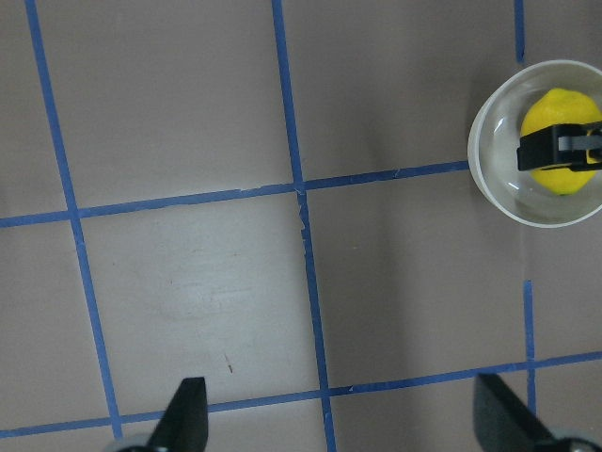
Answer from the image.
Up/down to aim the fingers at the bowl located at [511, 188] (camera frame): Up
the lemon located at [561, 105] horizontal side vs hand: Right
L/R of the bowl located at [511, 188] w.r.t. gripper: Right
Vertical direction from the tool axis to the lemon located at [561, 105] in wrist view: Up
